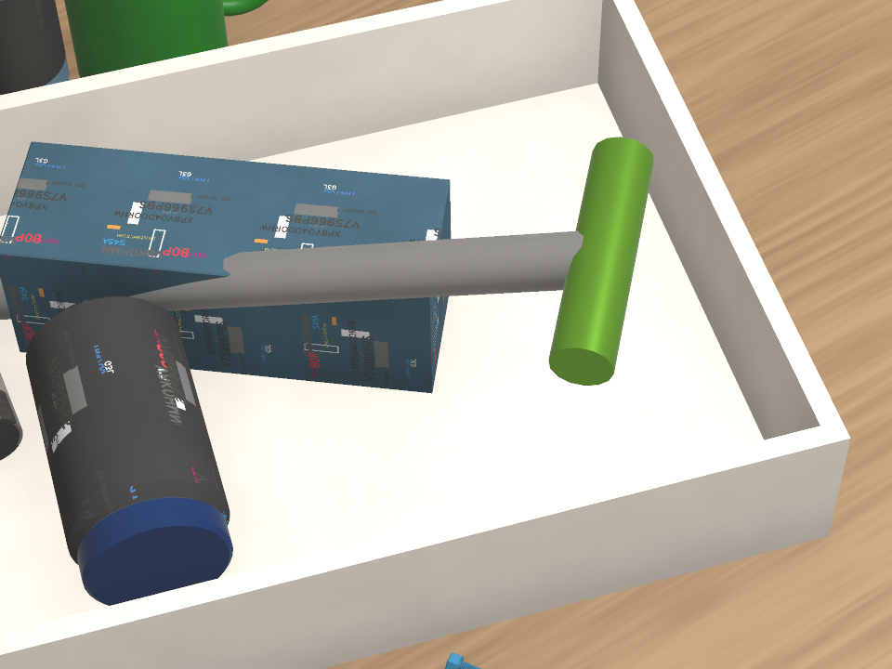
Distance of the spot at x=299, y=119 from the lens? 1.132 metres
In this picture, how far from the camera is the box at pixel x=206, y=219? 1.023 metres
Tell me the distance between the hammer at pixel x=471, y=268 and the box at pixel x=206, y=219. 0.137 metres
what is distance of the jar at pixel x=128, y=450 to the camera 0.951 metres
